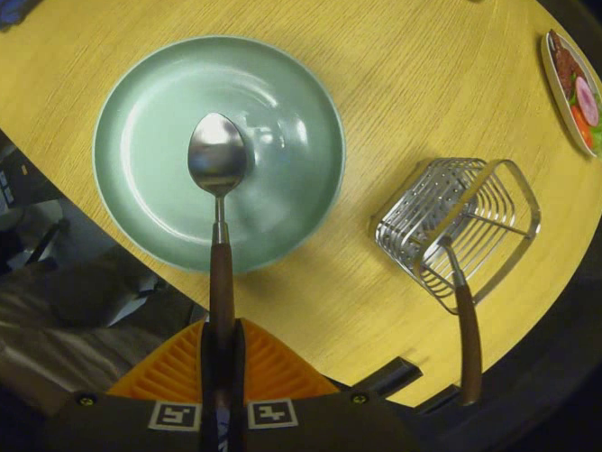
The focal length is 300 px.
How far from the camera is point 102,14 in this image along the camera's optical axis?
18.3 cm

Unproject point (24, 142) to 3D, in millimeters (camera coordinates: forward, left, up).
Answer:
(210, 302, 107)

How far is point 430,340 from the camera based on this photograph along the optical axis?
11.28 inches

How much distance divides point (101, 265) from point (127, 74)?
0.426 meters

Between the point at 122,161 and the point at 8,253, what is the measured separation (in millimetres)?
1238

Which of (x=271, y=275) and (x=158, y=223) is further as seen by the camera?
(x=271, y=275)

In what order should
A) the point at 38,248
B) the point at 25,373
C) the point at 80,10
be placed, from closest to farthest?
the point at 25,373 < the point at 80,10 < the point at 38,248

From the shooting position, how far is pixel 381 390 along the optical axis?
0.987 ft

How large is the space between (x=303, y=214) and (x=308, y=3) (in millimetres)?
232

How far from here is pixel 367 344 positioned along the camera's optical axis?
0.284 metres

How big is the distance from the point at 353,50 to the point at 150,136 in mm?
203

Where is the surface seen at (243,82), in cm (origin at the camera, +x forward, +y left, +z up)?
(21.2, 4.1, 13.4)

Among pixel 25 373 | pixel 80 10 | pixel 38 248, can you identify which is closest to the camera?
pixel 25 373

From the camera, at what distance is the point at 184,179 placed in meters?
0.230

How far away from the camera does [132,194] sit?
223 mm

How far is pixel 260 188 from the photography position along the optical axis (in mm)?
236

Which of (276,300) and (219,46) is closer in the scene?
(219,46)

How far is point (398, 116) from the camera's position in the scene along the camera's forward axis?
0.776 ft

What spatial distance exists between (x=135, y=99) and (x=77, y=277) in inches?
14.37

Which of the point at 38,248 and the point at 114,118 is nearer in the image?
the point at 114,118

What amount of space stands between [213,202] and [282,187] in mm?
59

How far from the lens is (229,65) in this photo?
205mm

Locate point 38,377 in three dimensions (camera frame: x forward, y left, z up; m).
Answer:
(0.158, 0.229, -0.177)
